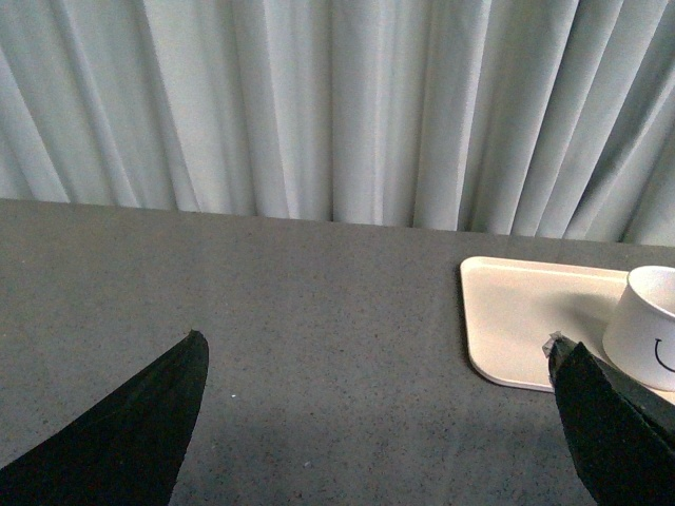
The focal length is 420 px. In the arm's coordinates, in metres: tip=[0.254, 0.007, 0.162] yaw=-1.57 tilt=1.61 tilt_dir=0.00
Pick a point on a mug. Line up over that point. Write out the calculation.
Mug: pixel (638, 339)
Going straight down, the gripper lands: below the picture
Offset right in the picture ≈ 0.255 m
Offset up in the picture ≈ 0.206 m
Picture right, in the arm's axes = (cos(yaw), sin(yaw)) = (cos(-1.57), sin(-1.57)) = (0.001, -1.000)
Picture up, in the arm's axes = (-sin(yaw), cos(yaw)) = (1.000, 0.001)
Move = offset right · picture right + offset up · picture up = 0.255 · (0.001, -1.000) + 0.206 · (1.000, 0.001) = (0.206, -0.255) m
New position = tip + move = (0.254, 0.007) + (0.206, -0.255) = (0.460, -0.248) m
Distance to move = √(0.206² + (-0.255)²) = 0.328 m
Lined up already (within 0.02 m)? 0.328 ≥ 0.02, so no
